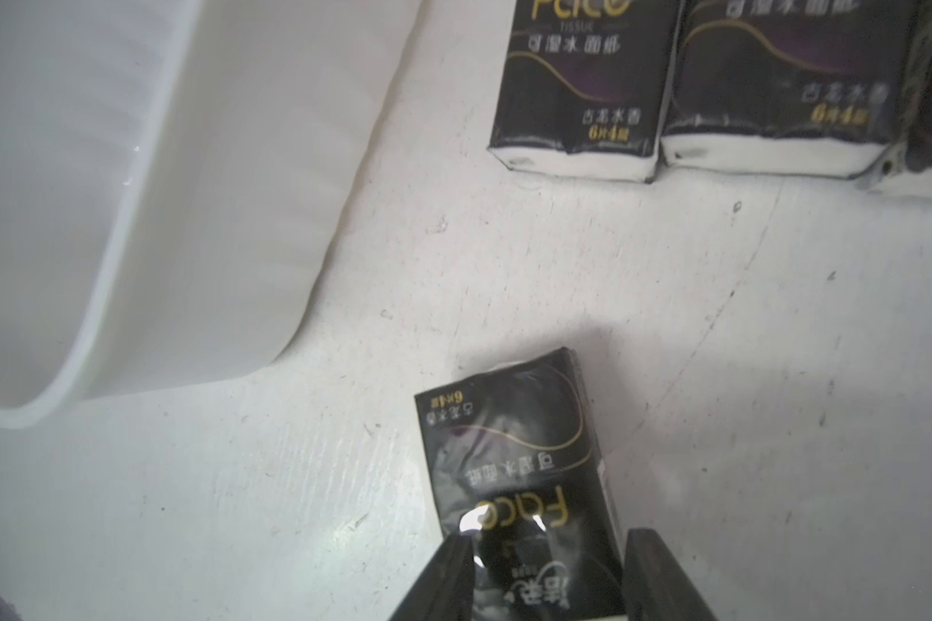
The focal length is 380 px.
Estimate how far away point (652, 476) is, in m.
0.107
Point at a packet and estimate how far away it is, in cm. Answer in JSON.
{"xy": [509, 440], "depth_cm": 8.9}
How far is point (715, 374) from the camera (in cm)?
10.3
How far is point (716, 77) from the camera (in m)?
0.086
